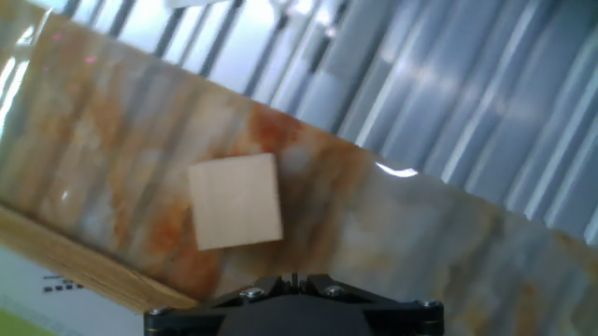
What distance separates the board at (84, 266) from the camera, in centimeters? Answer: Looks like 34.2 cm.
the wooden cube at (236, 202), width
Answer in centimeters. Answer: 6.0 cm wide.
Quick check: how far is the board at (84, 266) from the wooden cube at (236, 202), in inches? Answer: The distance is about 5.9 in.
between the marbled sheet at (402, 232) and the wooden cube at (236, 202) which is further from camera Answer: The marbled sheet is further.
